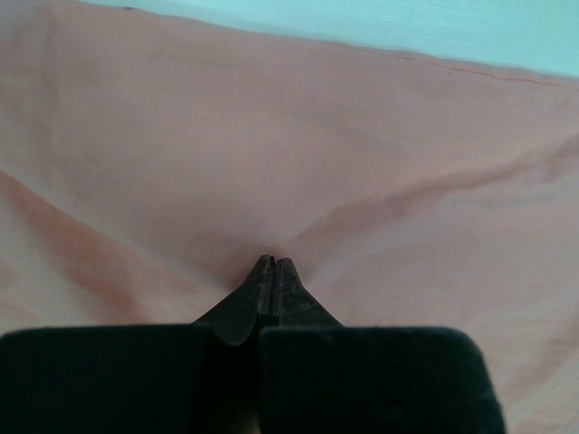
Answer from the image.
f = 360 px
Query: Between pixel [407, 130] and pixel [436, 302], how much farther out is the latter, in cm? Digits only.
Result: 2.7
Query: Find how much deeper pixel [563, 147] is than pixel [19, 99] in this image. (in cm) Digits only.
Result: 3.1
Query: Pixel [179, 43] is how far from pixel [479, 127], in cm? Digits only.
Result: 12.7
